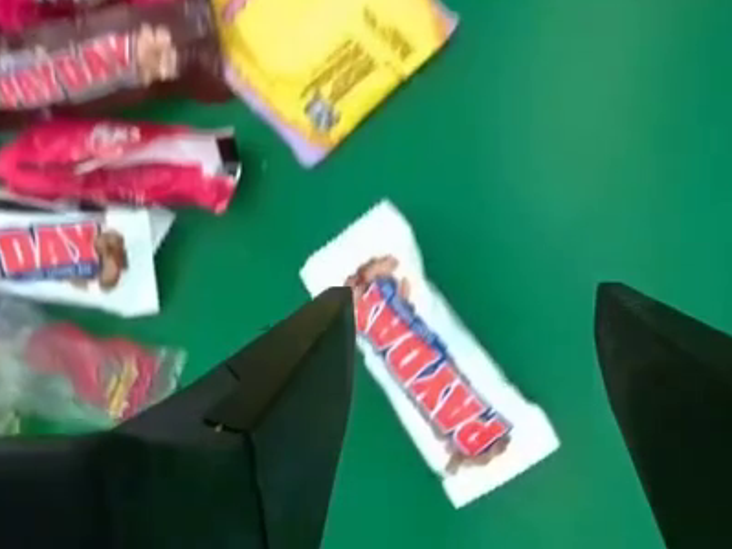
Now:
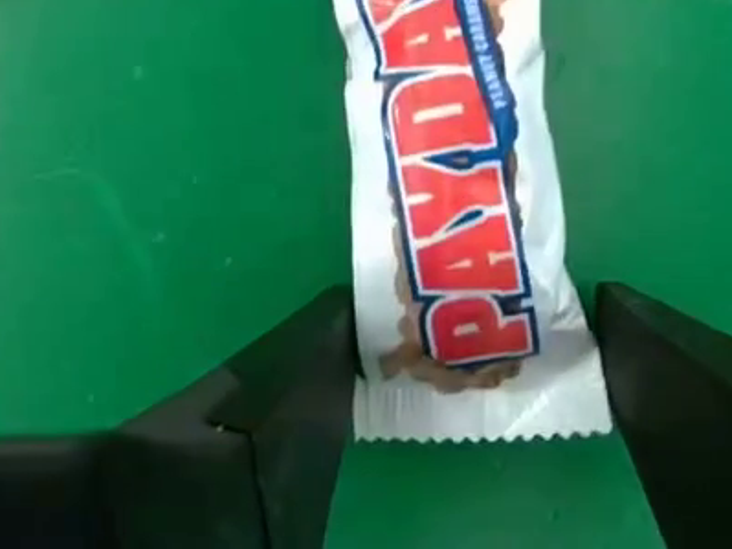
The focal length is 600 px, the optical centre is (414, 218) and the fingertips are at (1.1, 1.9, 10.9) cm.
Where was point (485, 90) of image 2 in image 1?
[422, 338]
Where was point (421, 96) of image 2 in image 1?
[399, 353]
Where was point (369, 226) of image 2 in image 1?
[405, 422]
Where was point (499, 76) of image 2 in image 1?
[424, 328]
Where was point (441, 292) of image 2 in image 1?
[454, 427]
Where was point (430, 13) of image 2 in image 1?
[383, 316]
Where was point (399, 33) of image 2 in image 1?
[375, 330]
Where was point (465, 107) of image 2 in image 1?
[418, 348]
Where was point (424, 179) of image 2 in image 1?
[420, 386]
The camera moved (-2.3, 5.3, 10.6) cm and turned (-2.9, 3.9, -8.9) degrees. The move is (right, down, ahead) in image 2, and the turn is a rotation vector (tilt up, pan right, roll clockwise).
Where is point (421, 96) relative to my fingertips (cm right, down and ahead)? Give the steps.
In image 1: (399, 353)
Lens distortion: small
Without the rotation = (399, 353) rotated by (2.9, -3.9, 8.9) degrees = (340, 315)
Shift in y = 315 − 96 = 219 px
Pixels from centre = 315 − 218 = 97 px
Depth = (focal length × move down − pixels from centre × move ahead) / shift = (600 × 5.3 − 97 × 10.6) / 219 = (3180 − 1028.2) / 219 = 2151.8 / 219 = 9.8 cm
Right of the camera = (x − centre x) × depth / focal length = (421 − 414) × 9.8 / 600 = 0.1 cm
Down from the camera = (y − centre y) × depth / focal length = (96 − 218) × 9.8 / 600 = -2.0 cm
From the fingertips = (right, down, depth) − fingertips = (0.1, -2.0, 9.8) − (1.1, 1.9, 10.9) = (-1.0, -3.9, -1.1) cm
Between the fingers? no
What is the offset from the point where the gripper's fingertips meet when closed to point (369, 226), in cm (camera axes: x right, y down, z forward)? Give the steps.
In image 1: (405, 422)
Lens distortion: small
Without the rotation = (405, 422) rotated by (2.9, -3.9, 8.9) degrees = (336, 383)
Shift in y = 383 − 226 = 157 px
Pixels from centre = 383 − 218 = 165 px
Depth = (focal length × move down − pixels from centre × move ahead) / shift = (600 × 5.3 − 165 × 10.6) / 157 = (3180 − 1749) / 157 = 1431 / 157 = 9.1 cm
Right of the camera = (x − centre x) × depth / focal length = (369 − 414) × 9.1 / 600 = -0.7 cm
Down from the camera = (y − centre y) × depth / focal length = (226 − 218) × 9.1 / 600 = 0.1 cm
From the fingertips = (right, down, depth) − fingertips = (-0.7, 0.1, 9.1) − (1.1, 1.9, 10.9) = (-1.8, -1.8, -1.8) cm
Between the fingers? no
